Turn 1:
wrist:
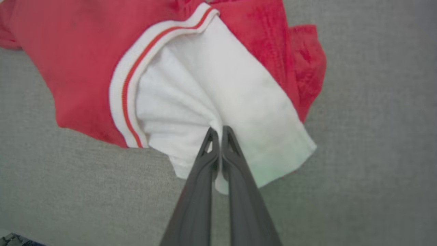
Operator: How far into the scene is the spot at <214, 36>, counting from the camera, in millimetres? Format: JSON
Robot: {"estimate_mm": 123}
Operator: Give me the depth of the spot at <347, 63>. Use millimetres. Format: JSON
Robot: {"estimate_mm": 130}
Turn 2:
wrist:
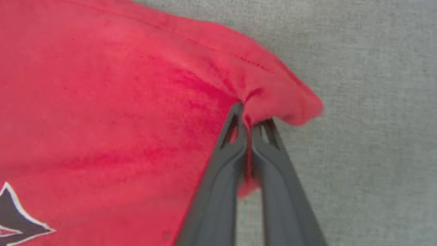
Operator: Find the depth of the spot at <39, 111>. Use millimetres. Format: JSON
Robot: {"estimate_mm": 185}
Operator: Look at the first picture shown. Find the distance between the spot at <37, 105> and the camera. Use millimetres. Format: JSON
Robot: {"estimate_mm": 157}
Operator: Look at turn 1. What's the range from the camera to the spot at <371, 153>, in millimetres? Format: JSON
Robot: {"estimate_mm": 119}
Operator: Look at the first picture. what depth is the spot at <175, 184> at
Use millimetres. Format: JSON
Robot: {"estimate_mm": 134}
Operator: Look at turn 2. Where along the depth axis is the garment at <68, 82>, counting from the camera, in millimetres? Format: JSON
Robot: {"estimate_mm": 183}
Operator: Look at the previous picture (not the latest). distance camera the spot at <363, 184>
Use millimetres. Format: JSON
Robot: {"estimate_mm": 118}
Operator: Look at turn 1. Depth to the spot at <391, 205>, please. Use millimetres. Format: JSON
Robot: {"estimate_mm": 113}
